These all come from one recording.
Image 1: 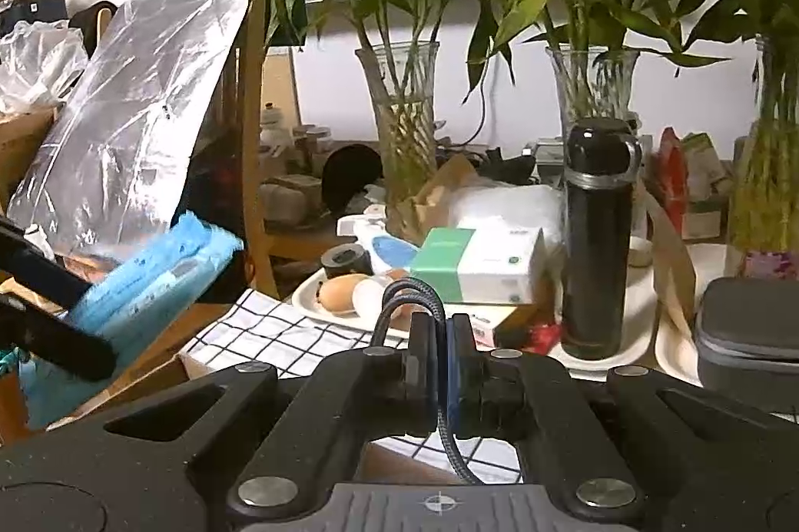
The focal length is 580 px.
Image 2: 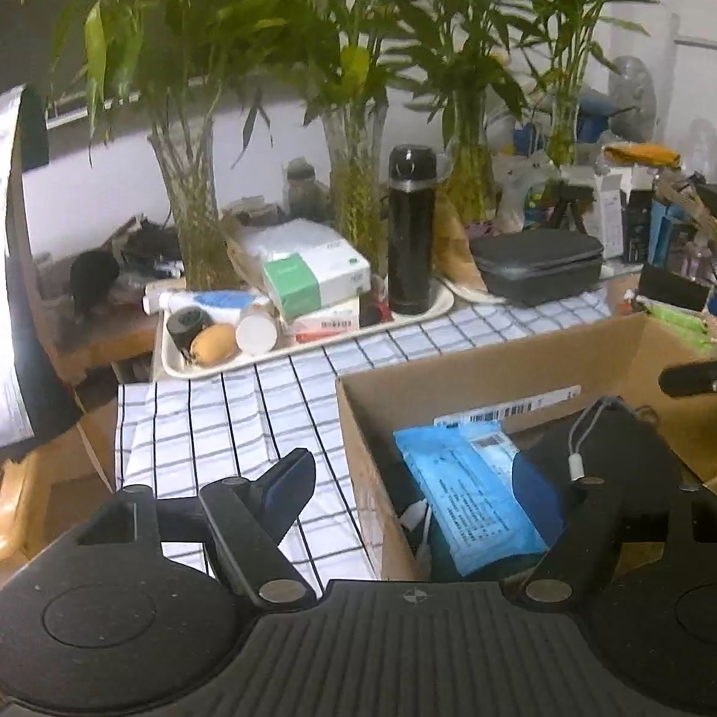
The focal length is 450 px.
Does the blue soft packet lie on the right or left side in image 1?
left
